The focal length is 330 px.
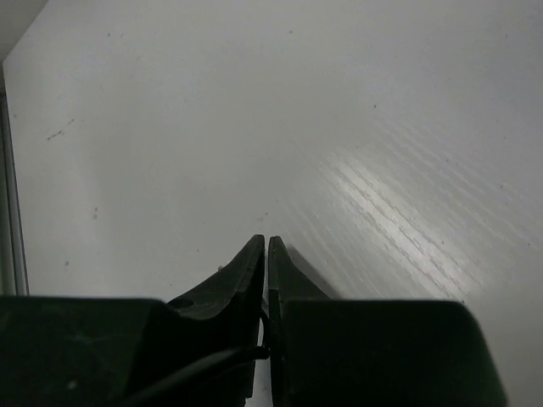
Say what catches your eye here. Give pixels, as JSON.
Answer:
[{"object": "black cable", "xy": [240, 355]}]

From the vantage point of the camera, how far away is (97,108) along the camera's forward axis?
281 millimetres

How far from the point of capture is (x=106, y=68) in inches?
11.69

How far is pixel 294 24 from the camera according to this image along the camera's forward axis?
0.193 m

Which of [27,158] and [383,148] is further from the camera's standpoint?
[27,158]

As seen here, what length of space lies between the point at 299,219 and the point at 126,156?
0.493ft

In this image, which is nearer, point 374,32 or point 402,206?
point 402,206

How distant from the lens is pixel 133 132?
24.2 cm

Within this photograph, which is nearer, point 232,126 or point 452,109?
point 452,109

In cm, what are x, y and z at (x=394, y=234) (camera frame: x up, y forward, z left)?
(-1.3, 12.8, -4.5)

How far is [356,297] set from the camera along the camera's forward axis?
0.420ft

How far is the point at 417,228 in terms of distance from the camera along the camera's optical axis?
0.409 feet

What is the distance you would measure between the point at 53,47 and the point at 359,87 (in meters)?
0.395

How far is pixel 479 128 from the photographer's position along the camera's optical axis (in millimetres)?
125

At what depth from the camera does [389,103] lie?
14.7 centimetres

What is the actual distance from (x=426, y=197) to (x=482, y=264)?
0.030 m

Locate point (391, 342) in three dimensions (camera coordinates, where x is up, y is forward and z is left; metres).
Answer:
(-0.013, 0.031, -0.011)

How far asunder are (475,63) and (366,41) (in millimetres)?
53
